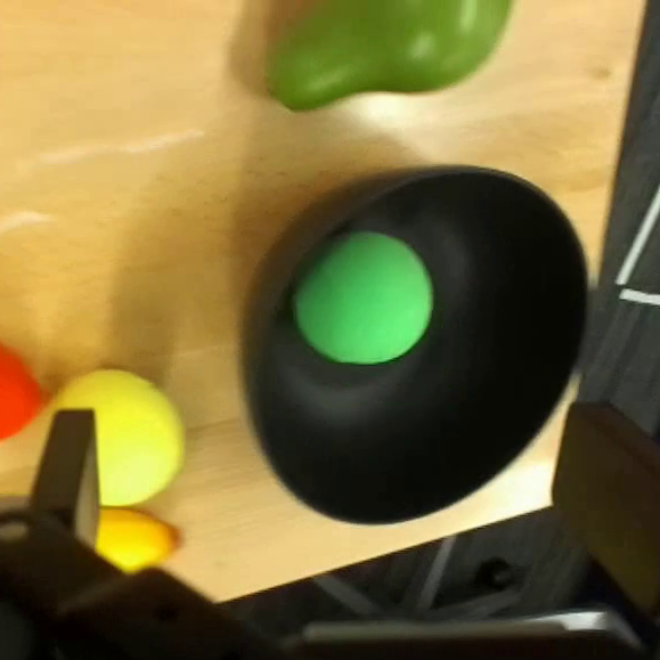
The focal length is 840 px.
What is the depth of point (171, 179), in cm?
35.2
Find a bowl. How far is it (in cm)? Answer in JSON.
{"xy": [389, 434], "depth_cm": 44.0}
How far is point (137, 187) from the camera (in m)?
0.35
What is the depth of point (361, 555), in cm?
50.2
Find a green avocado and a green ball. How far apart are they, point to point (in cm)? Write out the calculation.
Green avocado: at (368, 43), depth ≈ 31.2 cm
Green ball: at (364, 298), depth ≈ 35.1 cm
Difference across the image ≈ 9.0 cm
Depth difference = 35.1 - 31.2 = 3.9 cm
Total distance = √(difference across the image² + depth difference²) = √(9.0² + 3.9²) = 9.8 cm
